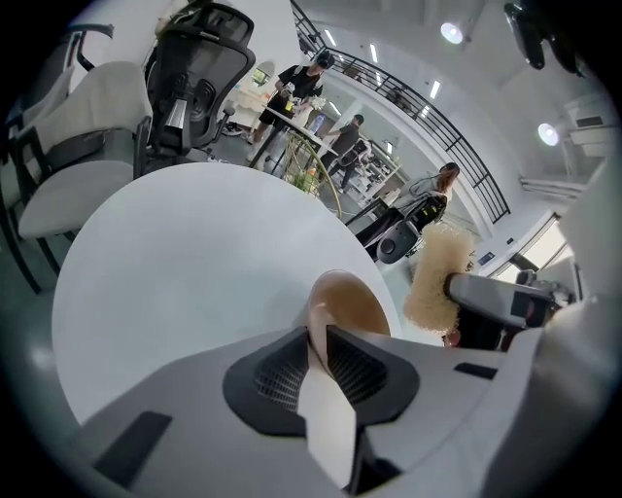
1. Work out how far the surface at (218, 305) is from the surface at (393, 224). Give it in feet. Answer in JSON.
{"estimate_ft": 5}
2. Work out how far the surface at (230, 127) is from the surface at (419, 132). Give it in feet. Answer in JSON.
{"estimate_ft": 14}
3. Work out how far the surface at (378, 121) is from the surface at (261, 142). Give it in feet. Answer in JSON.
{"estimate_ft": 12}
